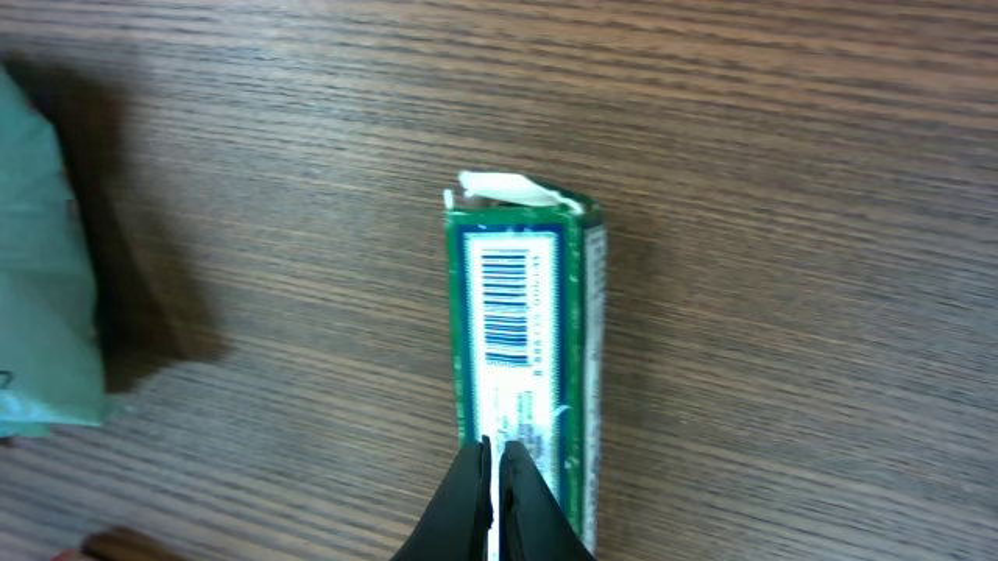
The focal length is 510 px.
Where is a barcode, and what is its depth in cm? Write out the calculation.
Pixel: (504, 262)
Opposite edges: (504, 249), (505, 365)
Apparent size = sqrt((505 - 504)^2 + (365 - 249)^2) = 116 px
Actual size: about 2.2 cm
Depth = focal length * actual size / apparent size = 510 * 2.2 / 116 = 9.7 cm
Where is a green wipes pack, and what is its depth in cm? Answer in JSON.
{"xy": [524, 226], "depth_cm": 9.3}
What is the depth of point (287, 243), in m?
0.141
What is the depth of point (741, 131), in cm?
11.4
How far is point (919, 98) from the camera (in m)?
0.106
